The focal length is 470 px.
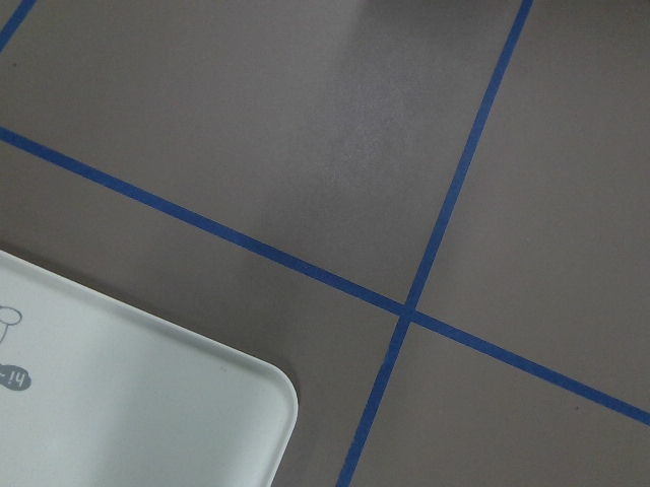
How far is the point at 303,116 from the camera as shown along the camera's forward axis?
0.408m

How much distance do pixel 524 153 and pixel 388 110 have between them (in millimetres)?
131

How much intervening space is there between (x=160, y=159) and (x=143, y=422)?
0.205 meters

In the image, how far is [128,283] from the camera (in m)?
0.364

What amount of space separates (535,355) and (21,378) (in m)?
0.401

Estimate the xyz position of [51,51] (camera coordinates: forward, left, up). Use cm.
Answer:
(39.1, 23.0, 16.0)

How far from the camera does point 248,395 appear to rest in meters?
0.356

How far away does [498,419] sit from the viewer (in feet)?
1.245

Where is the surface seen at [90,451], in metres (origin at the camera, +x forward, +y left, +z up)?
(0.336, 0.169, -0.152)

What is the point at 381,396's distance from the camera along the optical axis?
1.220 ft

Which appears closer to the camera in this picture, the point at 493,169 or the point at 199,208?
the point at 199,208

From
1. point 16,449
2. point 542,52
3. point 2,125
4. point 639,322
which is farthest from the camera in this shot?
point 542,52

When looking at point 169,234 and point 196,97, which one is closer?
point 169,234

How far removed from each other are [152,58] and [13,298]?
8.80 inches

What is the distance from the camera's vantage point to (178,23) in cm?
41.0

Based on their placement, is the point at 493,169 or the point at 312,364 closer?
the point at 312,364

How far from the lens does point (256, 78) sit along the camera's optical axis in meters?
0.409

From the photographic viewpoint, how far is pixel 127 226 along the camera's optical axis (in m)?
0.372

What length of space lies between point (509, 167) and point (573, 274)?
109mm

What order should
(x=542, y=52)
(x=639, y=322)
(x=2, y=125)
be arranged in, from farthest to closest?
(x=542, y=52) > (x=639, y=322) > (x=2, y=125)

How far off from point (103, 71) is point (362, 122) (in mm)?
223

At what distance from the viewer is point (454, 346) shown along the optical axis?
0.386 m

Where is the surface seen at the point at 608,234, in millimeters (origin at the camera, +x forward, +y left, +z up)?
(423, -256, 6)
